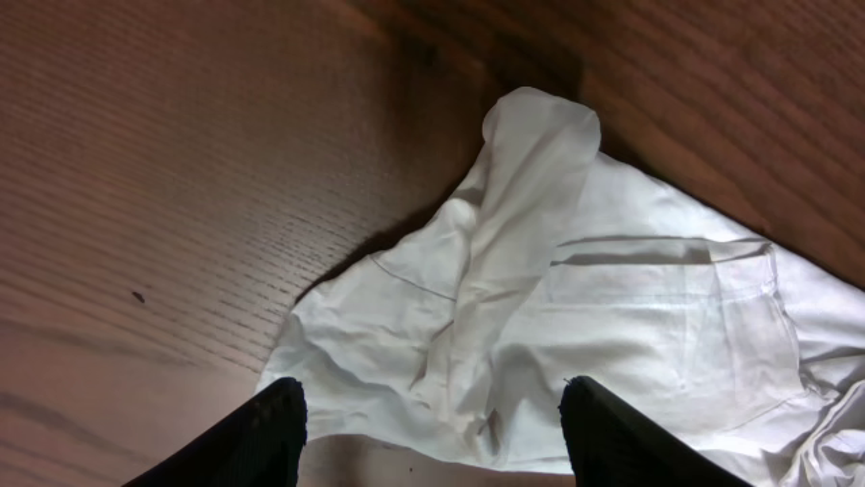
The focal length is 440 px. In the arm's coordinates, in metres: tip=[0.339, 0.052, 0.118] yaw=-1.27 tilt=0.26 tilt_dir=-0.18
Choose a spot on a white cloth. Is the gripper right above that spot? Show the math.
White cloth: pixel (572, 275)
Spot straight below the gripper: (405, 263)
Error right in the picture ≈ 0.080 m
Error up in the picture ≈ -0.008 m
Picture right, in the arm's axes = (cos(yaw), sin(yaw)) = (cos(-1.27), sin(-1.27)) = (0.296, -0.955)
Picture up, in the arm's axes = (-sin(yaw), cos(yaw)) = (0.955, 0.296)
Move = error right * picture right + error up * picture up = 0.080 * (0.296, -0.955) + (-0.008) * (0.955, 0.296) = (0.016, -0.079) m
New position = tip + move = (0.339, 0.052) + (0.016, -0.079) = (0.355, -0.027) m
Distance to move = sqrt(0.016^2 + (-0.079)^2) = 0.081 m
Lined up (within 0.02 m)? 0.081 >= 0.02, so no
